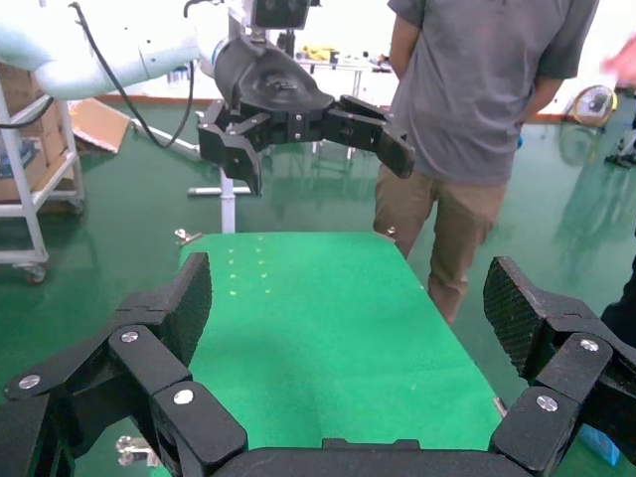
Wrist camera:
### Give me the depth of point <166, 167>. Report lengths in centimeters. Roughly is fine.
Looks like 284 cm.

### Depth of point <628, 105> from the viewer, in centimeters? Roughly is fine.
Around 460 cm.

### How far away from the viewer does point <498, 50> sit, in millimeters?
Maybe 911 mm.

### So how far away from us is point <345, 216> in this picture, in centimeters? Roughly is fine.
It's about 251 cm away.

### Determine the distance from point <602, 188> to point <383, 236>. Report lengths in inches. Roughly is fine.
That's roughly 111 in.

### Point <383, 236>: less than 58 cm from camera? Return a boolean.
false

